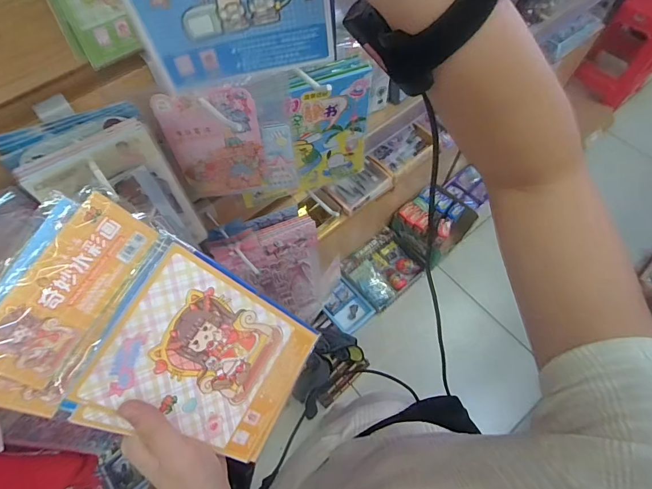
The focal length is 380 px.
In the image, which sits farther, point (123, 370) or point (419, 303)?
point (419, 303)

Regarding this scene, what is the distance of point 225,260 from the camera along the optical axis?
0.576m

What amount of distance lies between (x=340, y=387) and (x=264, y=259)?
2.783 feet

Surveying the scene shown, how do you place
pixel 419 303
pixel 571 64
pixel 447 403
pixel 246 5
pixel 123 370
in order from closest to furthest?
1. pixel 246 5
2. pixel 123 370
3. pixel 447 403
4. pixel 419 303
5. pixel 571 64

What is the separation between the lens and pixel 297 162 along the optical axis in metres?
0.495

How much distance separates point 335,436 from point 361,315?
1.079 metres

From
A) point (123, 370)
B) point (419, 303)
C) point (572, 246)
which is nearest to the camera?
point (123, 370)

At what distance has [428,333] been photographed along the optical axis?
59.63 inches

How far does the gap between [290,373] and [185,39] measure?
24.8 centimetres

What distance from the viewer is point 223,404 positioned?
0.274m

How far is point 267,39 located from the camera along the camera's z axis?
0.747ft

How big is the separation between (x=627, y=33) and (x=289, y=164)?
255.2 centimetres

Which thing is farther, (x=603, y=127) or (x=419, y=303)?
(x=603, y=127)

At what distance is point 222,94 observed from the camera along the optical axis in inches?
13.69

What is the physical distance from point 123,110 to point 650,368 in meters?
0.419

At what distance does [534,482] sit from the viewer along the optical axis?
218mm

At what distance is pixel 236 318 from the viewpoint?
0.272m

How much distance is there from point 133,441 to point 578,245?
317 millimetres

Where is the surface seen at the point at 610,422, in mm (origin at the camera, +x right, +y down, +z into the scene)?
(151, 95, 213)

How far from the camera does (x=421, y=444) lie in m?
0.310

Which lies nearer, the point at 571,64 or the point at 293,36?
the point at 293,36

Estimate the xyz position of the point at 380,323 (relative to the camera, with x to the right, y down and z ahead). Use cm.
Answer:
(21.8, 32.2, 156.6)

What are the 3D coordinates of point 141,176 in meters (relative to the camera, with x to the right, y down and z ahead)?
(-0.172, -0.063, 0.342)
